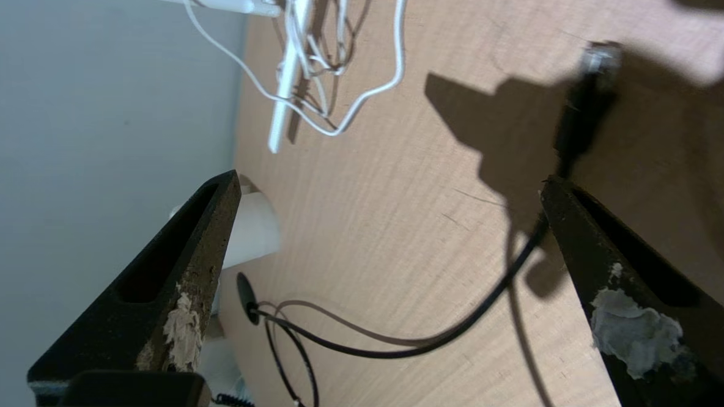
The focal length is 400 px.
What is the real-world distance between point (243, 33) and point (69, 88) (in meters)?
0.184

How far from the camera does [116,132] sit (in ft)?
1.462

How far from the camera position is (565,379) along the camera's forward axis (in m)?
0.201

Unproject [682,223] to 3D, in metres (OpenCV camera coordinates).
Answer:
(0.118, 0.008, 0.144)

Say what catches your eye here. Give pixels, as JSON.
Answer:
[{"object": "ethernet cable", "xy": [581, 112]}]

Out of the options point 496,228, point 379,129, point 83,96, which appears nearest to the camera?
point 496,228

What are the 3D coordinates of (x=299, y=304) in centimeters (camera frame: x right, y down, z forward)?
(-7.5, 12.3, 48.3)

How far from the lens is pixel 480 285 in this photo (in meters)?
0.233

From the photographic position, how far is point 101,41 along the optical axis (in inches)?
14.73

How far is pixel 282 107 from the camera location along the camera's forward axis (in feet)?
1.208

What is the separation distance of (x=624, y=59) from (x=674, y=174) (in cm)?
4.6

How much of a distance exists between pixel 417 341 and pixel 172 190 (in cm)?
41.3

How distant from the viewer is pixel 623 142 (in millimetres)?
154

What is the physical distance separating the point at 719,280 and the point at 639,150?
0.174ft

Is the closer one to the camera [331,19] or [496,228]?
[496,228]

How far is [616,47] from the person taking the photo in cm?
14.7

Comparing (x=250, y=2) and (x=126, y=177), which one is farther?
(x=126, y=177)

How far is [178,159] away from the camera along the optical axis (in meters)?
0.520
